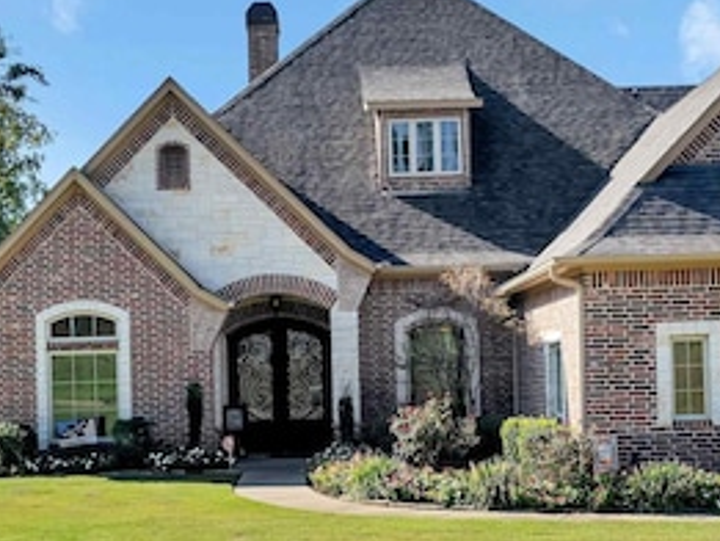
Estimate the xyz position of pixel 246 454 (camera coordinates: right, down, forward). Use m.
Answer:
(-2.26, 3.72, 25.18)

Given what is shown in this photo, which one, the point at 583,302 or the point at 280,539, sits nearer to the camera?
the point at 280,539

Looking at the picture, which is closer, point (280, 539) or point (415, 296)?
point (280, 539)

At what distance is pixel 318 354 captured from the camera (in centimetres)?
2604

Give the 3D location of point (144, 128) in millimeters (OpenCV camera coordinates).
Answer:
(-3912, -2600, 23275)

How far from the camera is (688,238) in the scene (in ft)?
56.0

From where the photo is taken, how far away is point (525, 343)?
861 inches

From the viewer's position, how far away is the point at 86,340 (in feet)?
73.1

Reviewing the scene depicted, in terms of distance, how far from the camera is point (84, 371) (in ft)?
73.4

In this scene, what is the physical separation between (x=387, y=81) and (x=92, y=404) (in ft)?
28.9

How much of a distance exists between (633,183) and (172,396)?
8873 millimetres

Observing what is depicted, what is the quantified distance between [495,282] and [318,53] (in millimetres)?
7592

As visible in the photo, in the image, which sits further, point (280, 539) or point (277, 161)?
point (277, 161)

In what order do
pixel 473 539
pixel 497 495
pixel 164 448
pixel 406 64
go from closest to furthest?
pixel 473 539, pixel 497 495, pixel 164 448, pixel 406 64

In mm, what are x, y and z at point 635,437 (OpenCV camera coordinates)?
(3822, 2313, 16724)

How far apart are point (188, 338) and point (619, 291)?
8.44 m

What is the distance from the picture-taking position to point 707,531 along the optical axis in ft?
41.2

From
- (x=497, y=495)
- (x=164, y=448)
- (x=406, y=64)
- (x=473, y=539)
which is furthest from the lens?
(x=406, y=64)

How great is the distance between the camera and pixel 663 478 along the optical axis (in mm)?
14853

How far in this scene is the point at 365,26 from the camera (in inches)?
1081

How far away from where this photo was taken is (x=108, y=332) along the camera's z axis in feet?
73.3

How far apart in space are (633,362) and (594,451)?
1598mm

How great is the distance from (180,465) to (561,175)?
9301mm
